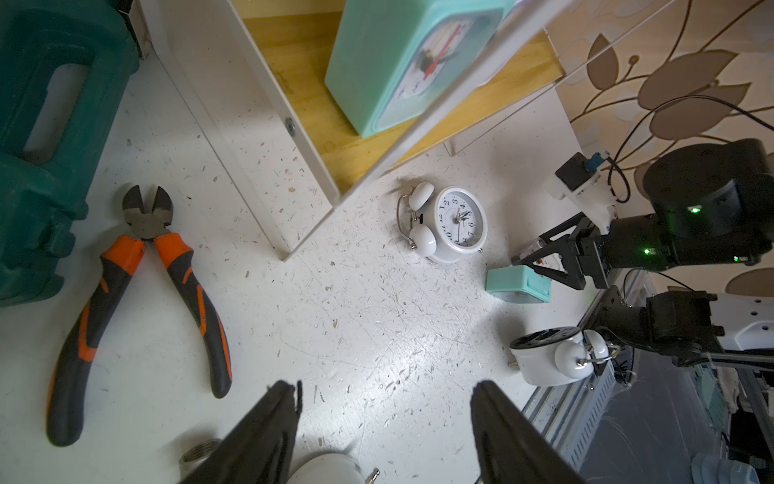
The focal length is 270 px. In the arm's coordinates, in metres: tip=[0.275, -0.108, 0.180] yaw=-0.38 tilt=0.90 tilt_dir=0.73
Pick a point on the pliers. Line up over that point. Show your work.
Pliers: pixel (122, 257)
Spot straight below the gripper: (291, 357)
Error right in the image ≈ -0.120 m
Error up in the image ≈ 0.064 m
Image right, in the arm's axes = (cos(yaw), sin(yaw)) = (cos(-0.38), sin(-0.38)) = (0.929, -0.371)
Image up, in the arm's axes = (-sin(yaw), cos(yaw)) = (0.371, 0.929)
Move = error right · image right + error up · image up = -0.120 · (0.929, -0.371) + 0.064 · (0.371, 0.929) = (-0.088, 0.104) m
New position = tip + move = (0.275, -0.108) + (-0.088, 0.104) = (0.187, -0.004) m
Length of the move = √((-0.088)² + 0.104²) = 0.136 m
Lined up already (within 0.02 m)? 0.136 ≥ 0.02, so no
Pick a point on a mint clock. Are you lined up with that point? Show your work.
Mint clock: pixel (406, 44)
Spot straight below the gripper: (291, 357)
Error right in the image ≈ -0.012 m (measured in the arm's xy plane; from this camera angle, the point appears right of the landing spot)
Error up in the image ≈ 0.104 m
Image right, in the arm's axes = (cos(yaw), sin(yaw)) = (cos(-0.38), sin(-0.38)) = (0.929, -0.371)
Image up, in the arm's axes = (-sin(yaw), cos(yaw)) = (0.371, 0.929)
Move = error right · image right + error up · image up = -0.012 · (0.929, -0.371) + 0.104 · (0.371, 0.929) = (0.027, 0.101) m
New position = tip + move = (0.275, -0.108) + (0.027, 0.101) = (0.302, -0.007) m
Length of the move = √(0.027² + 0.101²) = 0.105 m
Lined up (within 0.02 m)? 0.105 ≥ 0.02, so no
